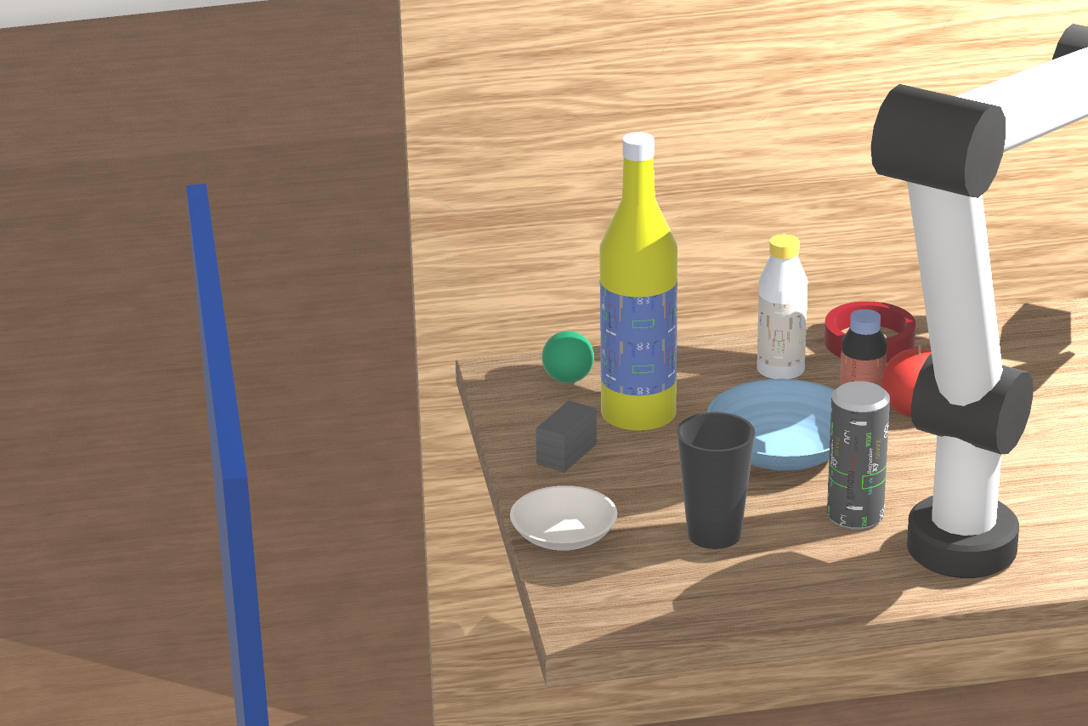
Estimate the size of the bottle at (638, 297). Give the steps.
Actual size ≈ 30.7 cm
Opposite edges: (638, 132), (638, 429)
Size in pixels = 429 − 132 = 297 px
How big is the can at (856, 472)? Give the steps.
Actual size ≈ 14.1 cm
Opposite edges: (854, 529), (861, 381)
Size in pixels = √((861 − 854)² + (529 − 381)²) = 148 px
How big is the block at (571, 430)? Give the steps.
Actual size ≈ 7.9 cm
Opposite edges: (536, 462), (596, 409)
Size in pixels = √((596 − 536)² + (462 − 409)²) = 80 px
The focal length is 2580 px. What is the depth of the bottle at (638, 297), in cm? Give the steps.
Distance = focal length × actual size ÷ size in pixels = 2580 × 30.7 ÷ 297 = 266.7 cm
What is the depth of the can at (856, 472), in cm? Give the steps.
Distance = focal length × actual size ÷ size in pixels = 2580 × 14.1 ÷ 148 = 245.8 cm
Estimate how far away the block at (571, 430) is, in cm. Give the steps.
Distance = focal length × actual size ÷ size in pixels = 2580 × 7.9 ÷ 80 = 254.8 cm
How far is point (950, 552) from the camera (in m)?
2.322
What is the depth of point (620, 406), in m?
2.571
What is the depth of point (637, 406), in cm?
256.6
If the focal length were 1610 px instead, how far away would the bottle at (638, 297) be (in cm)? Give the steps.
Distance = focal length × actual size ÷ size in pixels = 1610 × 30.7 ÷ 297 = 166.4 cm
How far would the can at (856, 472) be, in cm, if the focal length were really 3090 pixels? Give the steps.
Distance = focal length × actual size ÷ size in pixels = 3090 × 14.1 ÷ 148 = 294.4 cm
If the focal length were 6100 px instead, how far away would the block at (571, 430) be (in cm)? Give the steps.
Distance = focal length × actual size ÷ size in pixels = 6100 × 7.9 ÷ 80 = 602.4 cm
